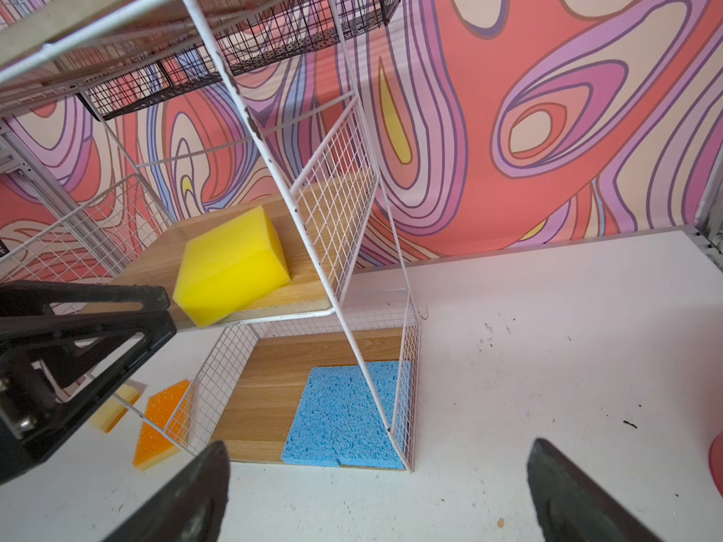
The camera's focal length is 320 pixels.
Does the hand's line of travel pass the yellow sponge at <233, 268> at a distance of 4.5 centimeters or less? No
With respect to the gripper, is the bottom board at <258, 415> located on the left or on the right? Left
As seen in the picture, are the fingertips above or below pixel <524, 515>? Above
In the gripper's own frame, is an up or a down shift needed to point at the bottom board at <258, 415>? Down
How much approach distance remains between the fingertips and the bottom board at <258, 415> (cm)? 26.1 centimeters
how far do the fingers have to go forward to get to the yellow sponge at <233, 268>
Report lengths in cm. 12.7 centimeters
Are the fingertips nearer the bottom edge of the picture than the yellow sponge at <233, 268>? Yes
